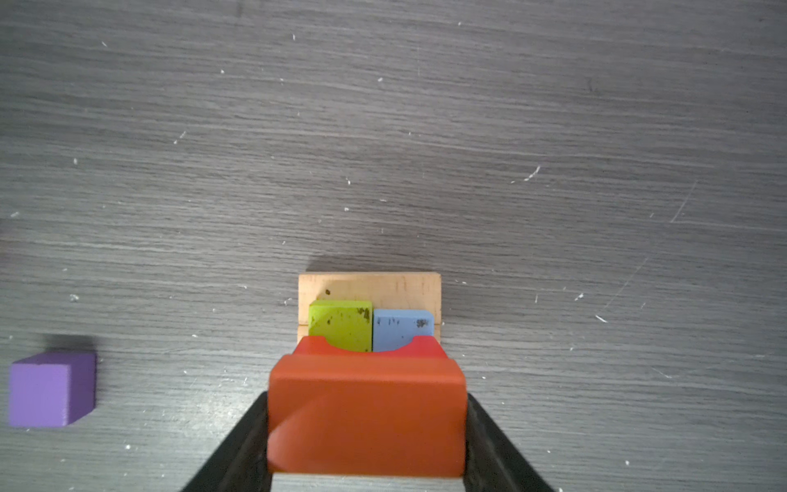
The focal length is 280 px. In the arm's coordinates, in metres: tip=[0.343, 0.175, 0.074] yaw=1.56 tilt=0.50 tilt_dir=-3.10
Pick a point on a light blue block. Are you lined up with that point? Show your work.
Light blue block: pixel (400, 325)
Spot straight below the gripper: (376, 404)
Gap right in the picture ≈ 0.011 m
Gap up in the picture ≈ 0.018 m
Picture right, in the arm's axes = (cos(yaw), sin(yaw)) = (cos(1.56), sin(1.56)) = (0.011, 1.000)
Picture up, in the arm's axes = (-sin(yaw), cos(yaw)) = (-1.000, 0.011)
Move = gap right · picture right + gap up · picture up = 0.011 · (0.011, 1.000) + 0.018 · (-1.000, 0.011) = (-0.018, 0.011) m
Target = tip + move = (0.343, 0.175) + (-0.018, 0.011) = (0.325, 0.186) m
Distance to move = √((-0.018)² + 0.011²) = 0.021 m
Lined up (within 0.02 m)? 0.021 ≥ 0.02, so no
